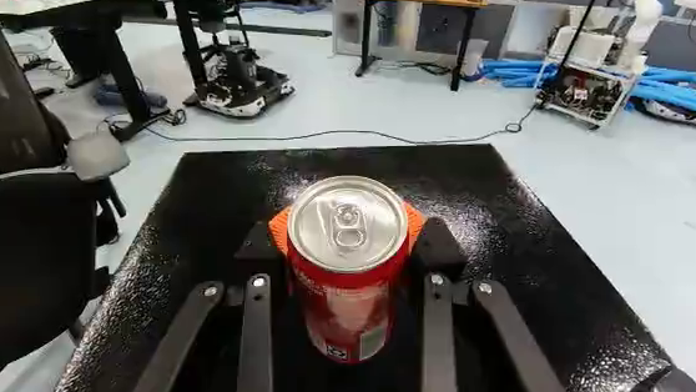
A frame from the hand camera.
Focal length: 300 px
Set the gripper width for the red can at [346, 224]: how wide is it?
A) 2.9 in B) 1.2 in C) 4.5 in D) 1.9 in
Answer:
D
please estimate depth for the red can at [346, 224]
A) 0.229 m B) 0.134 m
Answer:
B
